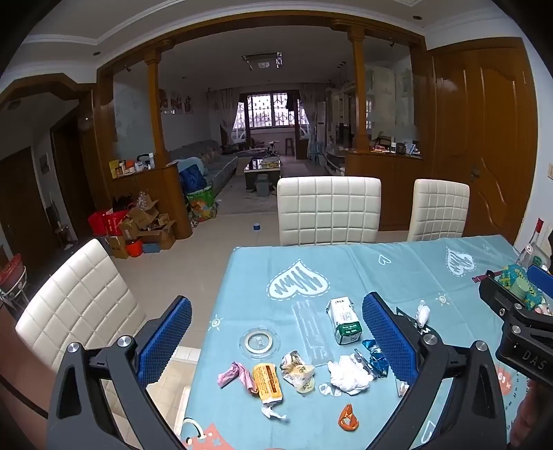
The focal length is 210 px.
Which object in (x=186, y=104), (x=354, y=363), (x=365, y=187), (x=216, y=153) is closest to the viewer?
(x=354, y=363)

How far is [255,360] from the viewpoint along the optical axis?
0.367 m

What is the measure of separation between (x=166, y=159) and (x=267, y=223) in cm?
136.4

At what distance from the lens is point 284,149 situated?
5061 mm

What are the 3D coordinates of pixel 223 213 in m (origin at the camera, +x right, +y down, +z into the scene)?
(-0.717, -0.291, 2.808)

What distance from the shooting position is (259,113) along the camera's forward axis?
477.4 cm

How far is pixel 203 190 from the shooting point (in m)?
2.521

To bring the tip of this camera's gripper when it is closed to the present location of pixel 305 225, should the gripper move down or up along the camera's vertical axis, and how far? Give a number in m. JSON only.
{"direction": "up", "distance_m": 0.072}

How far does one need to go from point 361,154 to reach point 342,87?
289.3cm

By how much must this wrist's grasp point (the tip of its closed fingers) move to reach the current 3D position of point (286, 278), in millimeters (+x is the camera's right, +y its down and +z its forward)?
(26, 84, 443)

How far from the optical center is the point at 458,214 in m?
0.760

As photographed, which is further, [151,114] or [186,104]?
[186,104]

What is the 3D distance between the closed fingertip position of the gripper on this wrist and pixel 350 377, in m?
0.297

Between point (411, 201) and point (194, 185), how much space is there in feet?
8.626

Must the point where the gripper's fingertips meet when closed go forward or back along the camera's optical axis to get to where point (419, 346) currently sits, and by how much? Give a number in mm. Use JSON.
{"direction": "back", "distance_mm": 65}

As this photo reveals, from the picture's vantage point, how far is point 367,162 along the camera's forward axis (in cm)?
182.2

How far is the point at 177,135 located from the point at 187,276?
3145mm

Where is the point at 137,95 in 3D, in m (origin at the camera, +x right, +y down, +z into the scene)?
(-1.637, -1.641, 1.688)

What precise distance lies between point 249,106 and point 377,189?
17.017ft

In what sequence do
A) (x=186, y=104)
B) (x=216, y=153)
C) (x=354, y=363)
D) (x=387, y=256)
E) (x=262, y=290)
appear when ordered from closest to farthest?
(x=354, y=363), (x=262, y=290), (x=387, y=256), (x=186, y=104), (x=216, y=153)

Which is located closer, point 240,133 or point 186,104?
point 186,104

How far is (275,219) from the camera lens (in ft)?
8.440

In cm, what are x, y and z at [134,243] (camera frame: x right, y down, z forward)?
(-155.3, 9.3, 194.6)

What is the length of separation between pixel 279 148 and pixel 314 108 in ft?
4.737

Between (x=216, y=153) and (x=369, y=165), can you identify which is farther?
(x=216, y=153)

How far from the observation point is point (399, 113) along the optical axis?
71.26 inches

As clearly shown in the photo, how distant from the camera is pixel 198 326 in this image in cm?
127.7
